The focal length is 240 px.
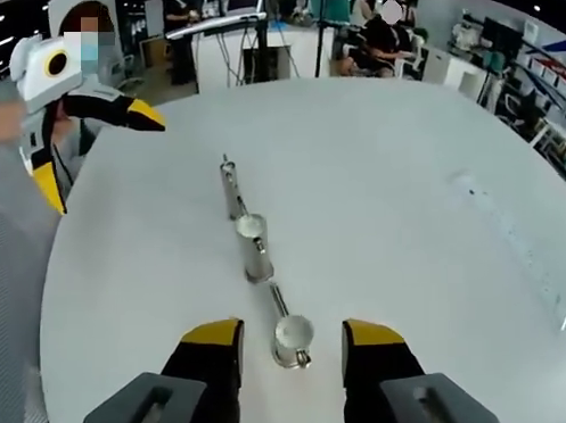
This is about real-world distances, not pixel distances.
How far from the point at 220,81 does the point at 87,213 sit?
1838mm

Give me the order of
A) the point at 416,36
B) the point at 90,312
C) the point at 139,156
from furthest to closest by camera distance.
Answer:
the point at 416,36
the point at 139,156
the point at 90,312

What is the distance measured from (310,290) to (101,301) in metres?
0.199

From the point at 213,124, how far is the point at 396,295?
14.65 inches

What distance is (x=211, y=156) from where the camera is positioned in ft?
1.055

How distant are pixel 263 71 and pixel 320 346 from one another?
87.4cm

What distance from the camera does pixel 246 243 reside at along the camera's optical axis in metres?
0.158

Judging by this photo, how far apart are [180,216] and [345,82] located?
21.46 inches

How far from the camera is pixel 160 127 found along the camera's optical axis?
214 mm

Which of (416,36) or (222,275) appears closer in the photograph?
(222,275)

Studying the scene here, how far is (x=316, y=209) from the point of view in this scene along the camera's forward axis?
25.3cm

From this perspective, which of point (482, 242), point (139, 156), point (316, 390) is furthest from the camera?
point (139, 156)

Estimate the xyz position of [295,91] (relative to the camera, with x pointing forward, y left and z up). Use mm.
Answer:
(492, -29, 267)

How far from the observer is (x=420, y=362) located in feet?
0.468

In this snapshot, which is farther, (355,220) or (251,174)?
(251,174)

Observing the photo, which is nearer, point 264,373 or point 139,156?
point 264,373

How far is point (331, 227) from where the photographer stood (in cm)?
23.7

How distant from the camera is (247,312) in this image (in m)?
0.179

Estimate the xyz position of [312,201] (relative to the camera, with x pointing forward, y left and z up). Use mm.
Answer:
(261, -32, 11)

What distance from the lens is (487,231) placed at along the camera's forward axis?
9.03 inches

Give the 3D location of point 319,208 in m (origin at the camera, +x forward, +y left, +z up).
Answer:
(0.254, -0.039, 0.003)

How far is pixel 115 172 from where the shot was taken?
30.8 centimetres

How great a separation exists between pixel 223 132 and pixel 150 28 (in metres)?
4.594
